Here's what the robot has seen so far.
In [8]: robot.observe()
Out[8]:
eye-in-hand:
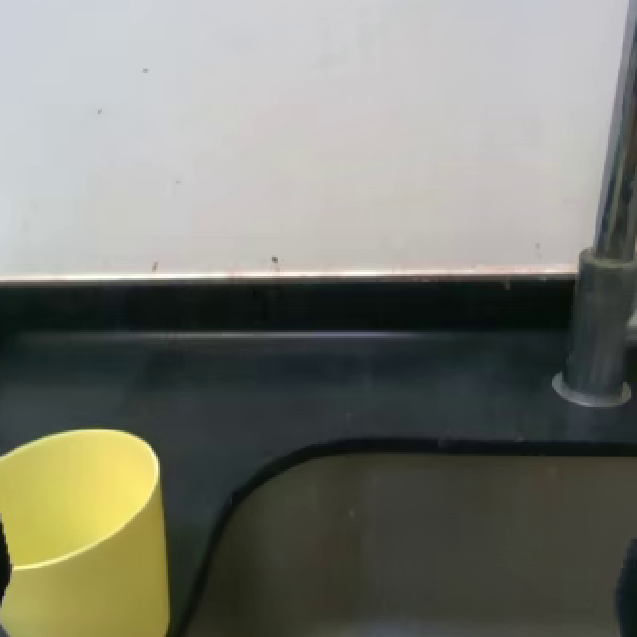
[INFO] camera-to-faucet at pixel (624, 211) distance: 358 mm
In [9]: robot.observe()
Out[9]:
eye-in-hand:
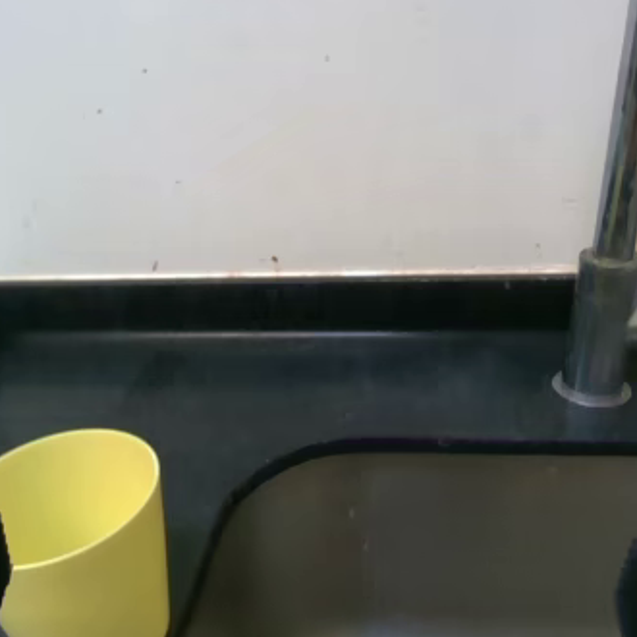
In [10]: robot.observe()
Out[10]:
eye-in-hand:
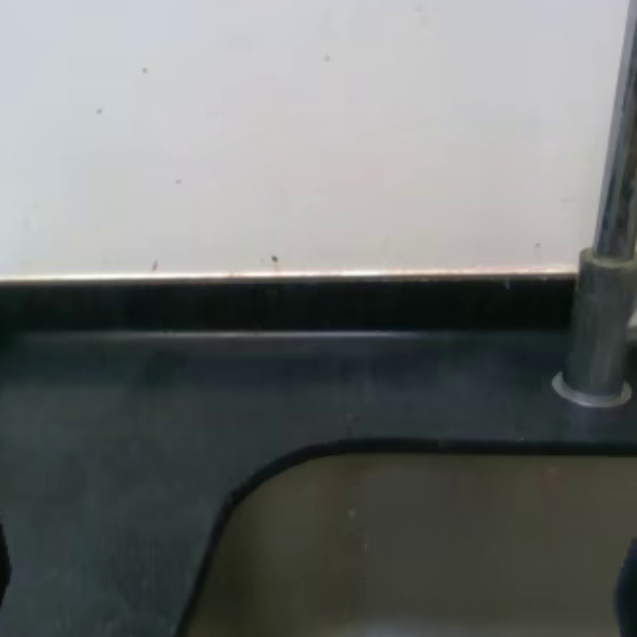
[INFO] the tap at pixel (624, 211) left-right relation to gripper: right
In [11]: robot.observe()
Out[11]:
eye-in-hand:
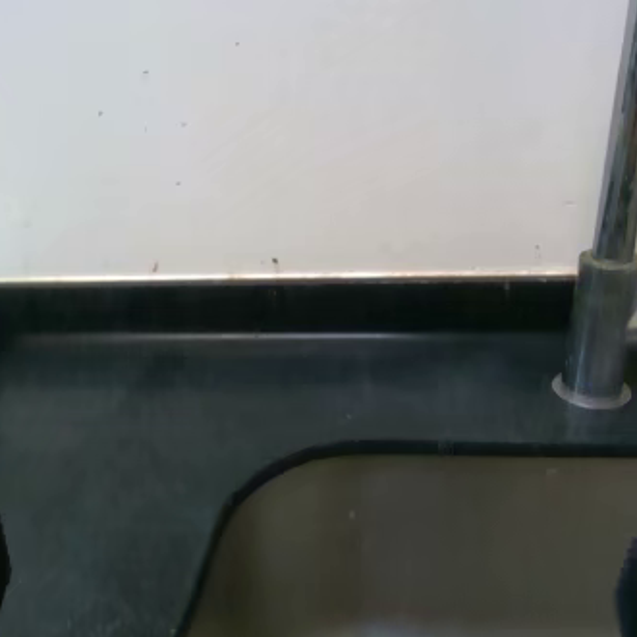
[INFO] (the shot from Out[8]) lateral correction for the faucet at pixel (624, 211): 172 mm to the right
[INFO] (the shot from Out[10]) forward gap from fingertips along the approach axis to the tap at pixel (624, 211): 282 mm
